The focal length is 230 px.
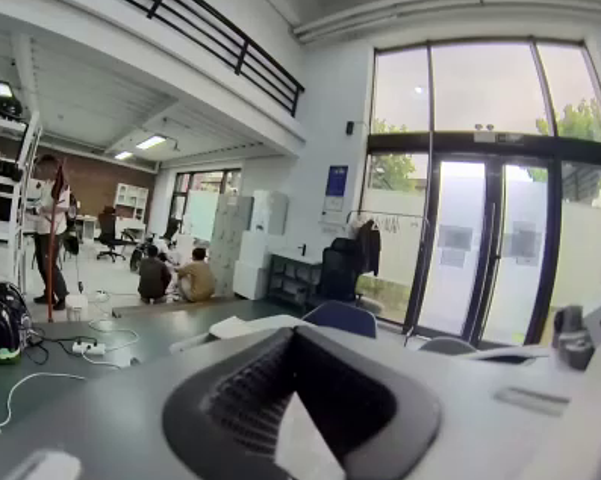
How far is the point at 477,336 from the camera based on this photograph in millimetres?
2303

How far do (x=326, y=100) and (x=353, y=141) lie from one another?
954 millimetres

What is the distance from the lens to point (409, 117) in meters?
2.83

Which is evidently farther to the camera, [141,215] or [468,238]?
[141,215]

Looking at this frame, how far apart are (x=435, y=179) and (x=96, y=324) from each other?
4.02 m

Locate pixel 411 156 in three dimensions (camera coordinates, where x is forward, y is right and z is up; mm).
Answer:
(2857, 1538, 1122)

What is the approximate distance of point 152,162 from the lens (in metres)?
5.21

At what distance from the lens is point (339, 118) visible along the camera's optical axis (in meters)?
3.14

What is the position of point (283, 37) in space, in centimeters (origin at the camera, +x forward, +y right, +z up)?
(301.0, -24.0, 345.0)

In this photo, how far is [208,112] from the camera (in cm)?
223.2

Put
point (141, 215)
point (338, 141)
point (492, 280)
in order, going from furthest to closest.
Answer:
point (141, 215) > point (338, 141) > point (492, 280)

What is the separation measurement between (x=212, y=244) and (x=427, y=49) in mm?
4886

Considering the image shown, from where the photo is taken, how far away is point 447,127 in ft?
8.35

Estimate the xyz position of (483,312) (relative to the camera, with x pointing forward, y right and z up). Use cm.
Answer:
(229.1, 217.2, -90.0)

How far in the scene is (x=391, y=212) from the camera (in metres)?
2.96

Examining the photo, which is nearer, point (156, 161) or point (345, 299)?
point (345, 299)

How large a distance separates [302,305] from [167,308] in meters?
1.72

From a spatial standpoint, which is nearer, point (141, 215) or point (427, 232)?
point (427, 232)

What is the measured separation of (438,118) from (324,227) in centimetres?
220.7

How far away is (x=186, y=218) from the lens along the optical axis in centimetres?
499.6

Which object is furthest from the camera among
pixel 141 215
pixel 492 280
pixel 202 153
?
pixel 141 215

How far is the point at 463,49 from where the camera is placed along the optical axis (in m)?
2.30

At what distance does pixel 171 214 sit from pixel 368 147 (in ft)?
15.92
